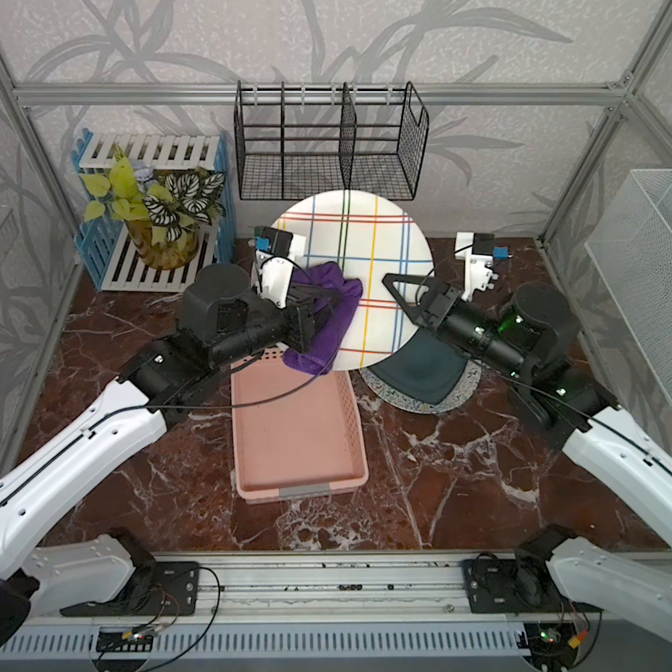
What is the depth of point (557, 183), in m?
1.16
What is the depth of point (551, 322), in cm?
50.3
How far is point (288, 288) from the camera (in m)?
0.58
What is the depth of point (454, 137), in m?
1.06
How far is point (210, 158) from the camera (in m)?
1.00
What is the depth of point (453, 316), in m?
0.60
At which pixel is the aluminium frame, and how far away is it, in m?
(326, 92), 0.938 m
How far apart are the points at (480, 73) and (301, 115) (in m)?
0.36
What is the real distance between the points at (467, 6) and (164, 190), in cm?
64.0
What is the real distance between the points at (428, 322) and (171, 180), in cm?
57.9
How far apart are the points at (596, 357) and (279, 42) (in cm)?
92.5
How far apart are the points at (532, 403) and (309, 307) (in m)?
0.26
